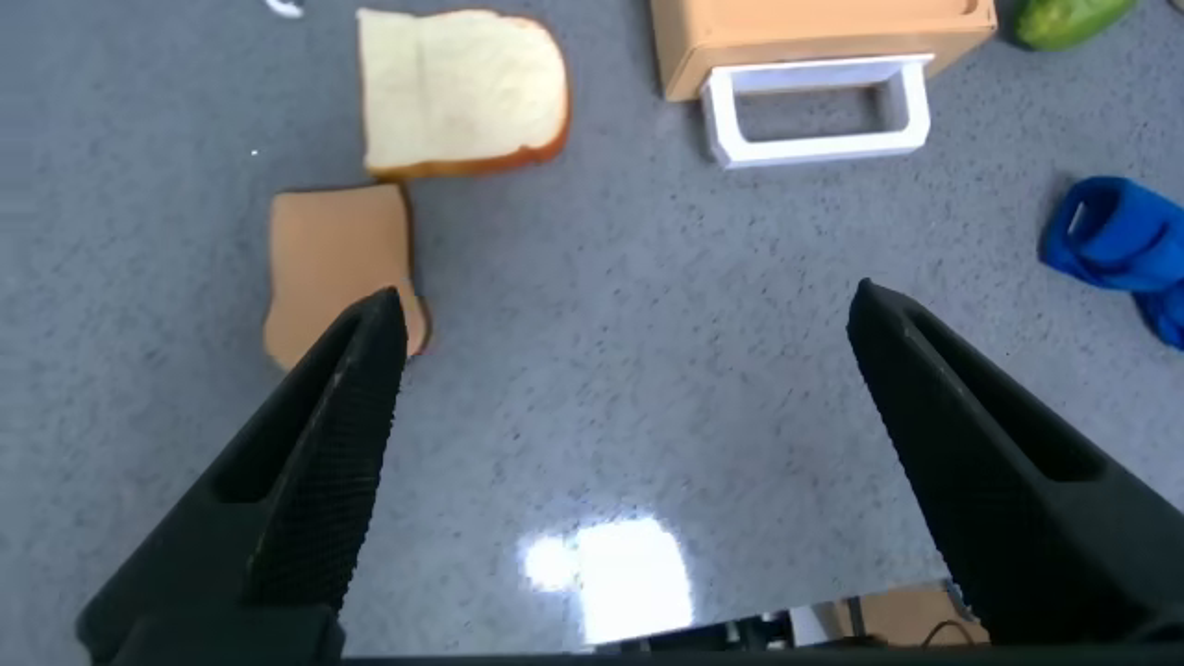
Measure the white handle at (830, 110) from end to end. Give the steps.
True size ≈ 14.9 cm
Opposite edges: (707, 118), (926, 104)
Apparent size = √((926 − 707)² + (118 − 104)²) = 219 px
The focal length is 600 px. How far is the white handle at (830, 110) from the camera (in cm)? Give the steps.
Depth = focal length × true size / apparent size = 600 × 14.9 / 219 = 40.8 cm
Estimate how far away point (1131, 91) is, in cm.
45.9
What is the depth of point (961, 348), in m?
0.095
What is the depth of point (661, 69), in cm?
40.3
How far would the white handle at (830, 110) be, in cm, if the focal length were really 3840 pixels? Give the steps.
Depth = focal length × true size / apparent size = 3840 × 14.9 / 219 = 261.3 cm
